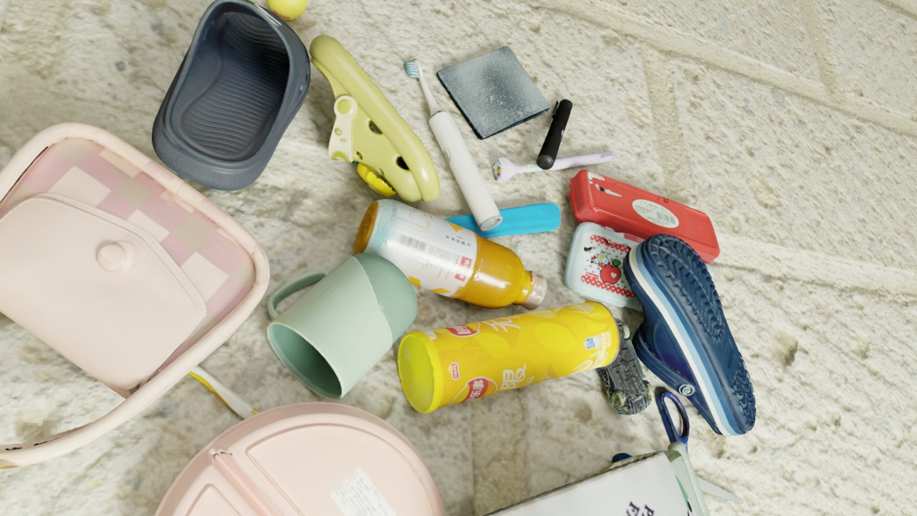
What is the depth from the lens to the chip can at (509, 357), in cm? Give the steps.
Edges: (398, 377), (616, 319)
Real size parallel to the image plane ≈ 21.3 cm
Size in the image = √((616 - 398)² + (377 - 319)²) = 226 px
Focal length ≈ 660 px
Depth = focal length × real size / size in the image = 660 × 21.3 / 226 = 62.2 cm
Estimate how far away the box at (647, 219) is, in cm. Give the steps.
Edges: (569, 247), (719, 247)
Real size parallel to the image plane ≈ 17.6 cm
Size in the image = 719 - 569 = 150 px
Depth = focal length × real size / size in the image = 660 × 17.6 / 150 = 77.4 cm
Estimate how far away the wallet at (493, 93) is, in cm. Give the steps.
Edges: (471, 59), (515, 126)
Real size parallel to the image plane ≈ 9.5 cm
Size in the image = √((515 - 471)² + (126 - 59)²) = 80 px
Depth = focal length × real size / size in the image = 660 × 9.5 / 80 = 78.4 cm
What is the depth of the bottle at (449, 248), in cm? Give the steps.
Edges: (360, 222), (544, 298)
Real size parallel to the image plane ≈ 19.1 cm
Size in the image = √((544 - 360)² + (298 - 222)²) = 199 px
Depth = focal length × real size / size in the image = 660 × 19.1 / 199 = 63.3 cm
